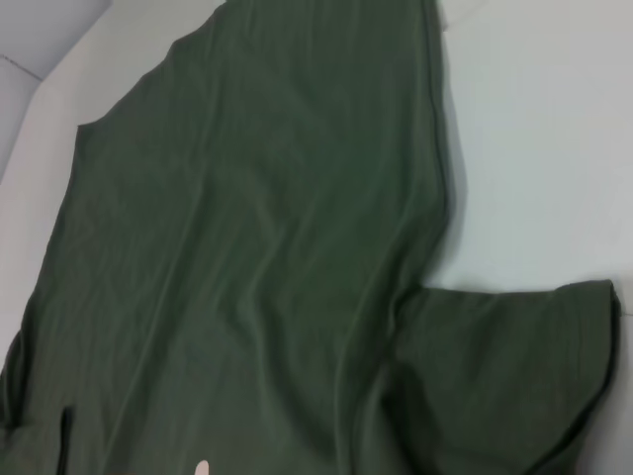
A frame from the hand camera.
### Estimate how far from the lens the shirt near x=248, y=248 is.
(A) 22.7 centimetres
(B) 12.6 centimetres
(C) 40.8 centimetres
C

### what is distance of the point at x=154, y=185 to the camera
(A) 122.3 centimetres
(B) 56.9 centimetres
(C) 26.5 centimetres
B

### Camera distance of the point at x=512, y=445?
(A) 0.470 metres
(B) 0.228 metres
B

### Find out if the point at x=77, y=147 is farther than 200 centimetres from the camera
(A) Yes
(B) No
B

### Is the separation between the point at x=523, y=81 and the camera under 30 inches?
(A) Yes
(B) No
A

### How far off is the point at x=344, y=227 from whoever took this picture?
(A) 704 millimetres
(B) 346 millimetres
B

